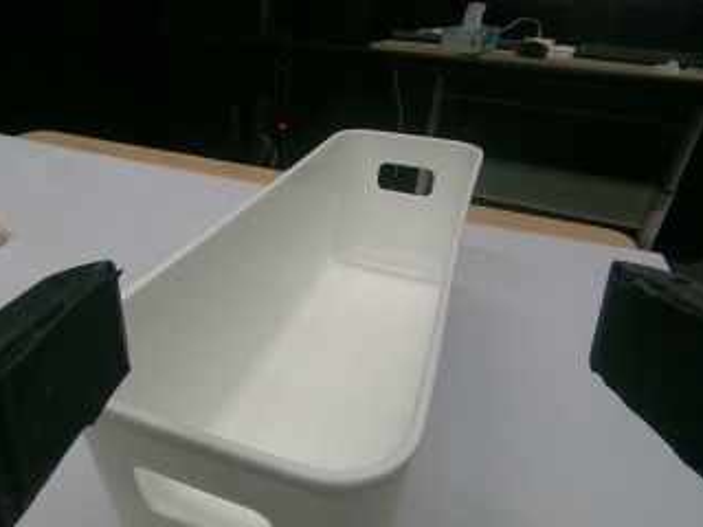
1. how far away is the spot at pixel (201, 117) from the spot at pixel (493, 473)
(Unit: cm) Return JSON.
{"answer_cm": 161.9}
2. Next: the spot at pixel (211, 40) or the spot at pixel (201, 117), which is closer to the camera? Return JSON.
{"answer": "spot at pixel (211, 40)"}
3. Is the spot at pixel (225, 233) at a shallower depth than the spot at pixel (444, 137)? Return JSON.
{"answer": true}
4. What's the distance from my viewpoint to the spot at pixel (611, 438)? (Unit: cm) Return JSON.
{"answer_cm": 24.6}
